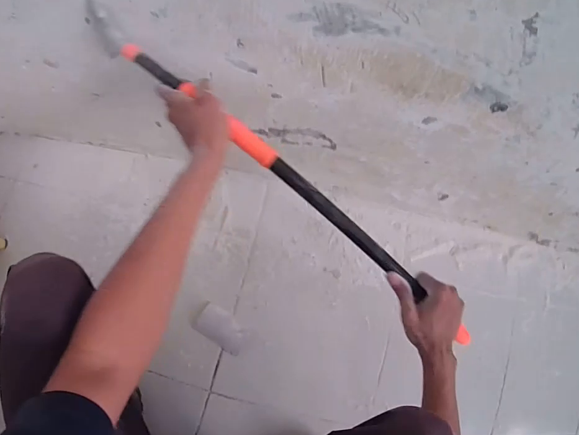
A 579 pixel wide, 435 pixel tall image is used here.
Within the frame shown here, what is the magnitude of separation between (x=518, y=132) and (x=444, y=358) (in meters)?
0.33

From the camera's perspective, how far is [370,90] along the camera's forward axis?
1.606 feet

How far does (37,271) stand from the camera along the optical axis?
0.32 metres

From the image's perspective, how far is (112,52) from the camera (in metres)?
0.47

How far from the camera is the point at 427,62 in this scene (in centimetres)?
41.8

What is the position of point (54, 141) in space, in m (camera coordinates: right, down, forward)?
(-0.563, -0.187, 0.789)

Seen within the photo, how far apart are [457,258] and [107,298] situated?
67.5 centimetres

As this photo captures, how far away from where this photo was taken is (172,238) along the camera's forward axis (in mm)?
383

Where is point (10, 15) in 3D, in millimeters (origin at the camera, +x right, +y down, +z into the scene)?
(-419, -323, 418)

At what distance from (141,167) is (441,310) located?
2.153ft

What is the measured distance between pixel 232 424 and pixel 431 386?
14.54 inches

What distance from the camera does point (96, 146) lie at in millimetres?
789

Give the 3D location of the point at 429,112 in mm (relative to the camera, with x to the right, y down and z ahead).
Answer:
(202, -142, 500)

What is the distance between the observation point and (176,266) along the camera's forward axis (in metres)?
0.38

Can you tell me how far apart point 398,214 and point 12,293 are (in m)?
0.70

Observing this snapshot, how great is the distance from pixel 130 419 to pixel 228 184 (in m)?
0.52

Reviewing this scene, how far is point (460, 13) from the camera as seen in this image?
33.6cm

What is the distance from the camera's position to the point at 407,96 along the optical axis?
0.48 m
